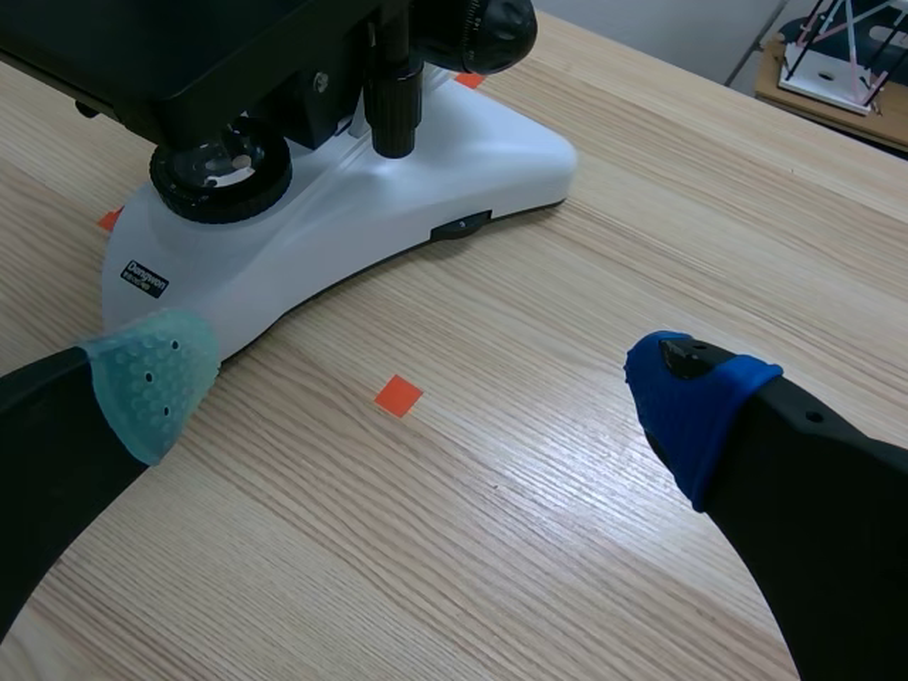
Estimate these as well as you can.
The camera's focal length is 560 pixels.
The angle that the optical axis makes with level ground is 60°.
